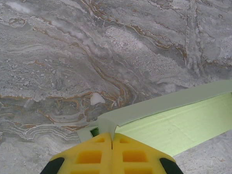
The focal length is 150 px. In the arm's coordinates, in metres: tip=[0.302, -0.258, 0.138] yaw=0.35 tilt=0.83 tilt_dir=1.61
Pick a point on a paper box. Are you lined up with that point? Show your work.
Paper box: at (170, 127)
Going straight down, the gripper lands at: (83, 139)
Gap right in the image ≈ 0.057 m
Gap up in the image ≈ 0.011 m
Image right, in the arm's axes = (cos(yaw), sin(yaw)) = (cos(0.35), sin(0.35)) = (0.939, 0.343)
Image up, in the arm's axes = (-sin(yaw), cos(yaw)) = (-0.343, 0.939)
Move = gap right · image right + gap up · image up = 0.057 · (0.939, 0.343) + 0.011 · (-0.343, 0.939) = (0.050, 0.030) m
Goal = tip + move = (0.302, -0.258) + (0.050, 0.030) = (0.352, -0.228) m
Distance to move = √(0.050² + 0.030²) = 0.058 m
Lined up (within 0.02 m)? 0.058 ≥ 0.02, so no
